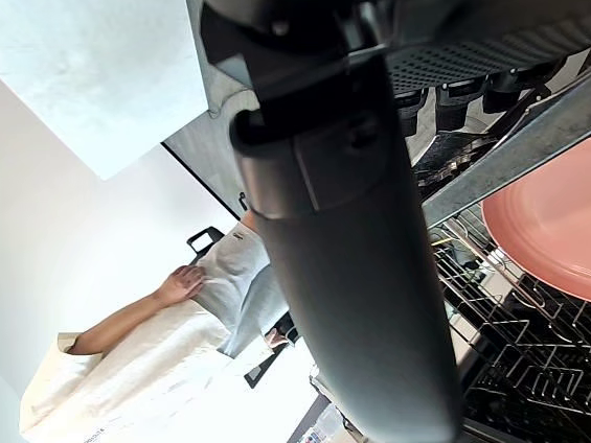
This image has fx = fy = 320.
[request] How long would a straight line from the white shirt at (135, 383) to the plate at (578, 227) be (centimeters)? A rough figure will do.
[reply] about 98 cm
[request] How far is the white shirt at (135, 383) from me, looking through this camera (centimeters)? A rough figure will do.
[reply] about 84 cm
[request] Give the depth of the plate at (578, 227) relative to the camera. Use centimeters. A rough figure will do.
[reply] about 29 cm
